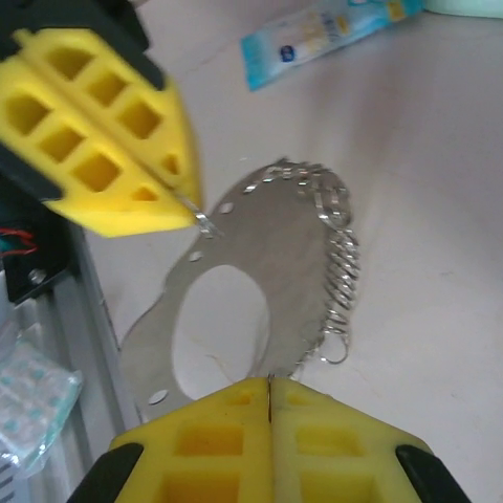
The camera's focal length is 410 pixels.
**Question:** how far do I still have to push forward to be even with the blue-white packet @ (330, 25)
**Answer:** 38.2cm

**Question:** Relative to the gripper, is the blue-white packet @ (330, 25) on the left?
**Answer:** no

